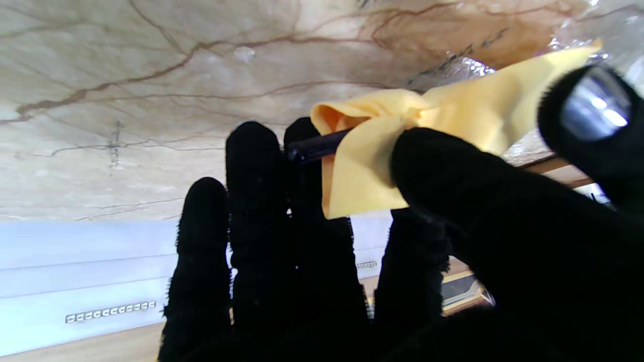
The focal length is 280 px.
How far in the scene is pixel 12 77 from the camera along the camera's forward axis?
0.331 ft

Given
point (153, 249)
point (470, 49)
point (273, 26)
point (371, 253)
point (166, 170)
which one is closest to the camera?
point (273, 26)

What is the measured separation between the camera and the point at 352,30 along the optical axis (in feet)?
0.34

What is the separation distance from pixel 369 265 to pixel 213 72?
0.45 meters

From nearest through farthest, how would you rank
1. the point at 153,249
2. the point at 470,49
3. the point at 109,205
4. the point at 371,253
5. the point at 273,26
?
the point at 273,26 → the point at 470,49 → the point at 109,205 → the point at 153,249 → the point at 371,253

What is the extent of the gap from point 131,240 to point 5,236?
0.10m

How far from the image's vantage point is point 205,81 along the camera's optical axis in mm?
119

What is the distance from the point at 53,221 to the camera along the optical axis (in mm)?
279

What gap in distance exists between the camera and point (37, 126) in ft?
0.43

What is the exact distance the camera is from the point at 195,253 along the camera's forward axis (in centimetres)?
11.5

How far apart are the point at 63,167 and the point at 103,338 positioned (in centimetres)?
21.2

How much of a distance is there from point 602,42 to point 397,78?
0.326ft

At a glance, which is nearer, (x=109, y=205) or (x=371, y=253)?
(x=109, y=205)

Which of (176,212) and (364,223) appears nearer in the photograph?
(176,212)

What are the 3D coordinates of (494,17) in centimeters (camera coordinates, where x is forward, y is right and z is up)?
(10.7, 6.8, 6.4)

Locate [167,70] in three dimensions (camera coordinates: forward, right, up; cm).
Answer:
(11.0, -6.2, 4.4)

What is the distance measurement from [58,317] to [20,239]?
86 mm

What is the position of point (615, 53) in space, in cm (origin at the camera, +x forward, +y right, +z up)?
(13.9, 15.3, 6.6)

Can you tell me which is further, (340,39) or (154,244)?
(154,244)

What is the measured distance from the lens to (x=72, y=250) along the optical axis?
28.7 cm

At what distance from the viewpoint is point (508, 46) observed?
0.12m

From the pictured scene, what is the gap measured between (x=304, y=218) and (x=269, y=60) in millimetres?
66

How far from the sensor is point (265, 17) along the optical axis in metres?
0.09
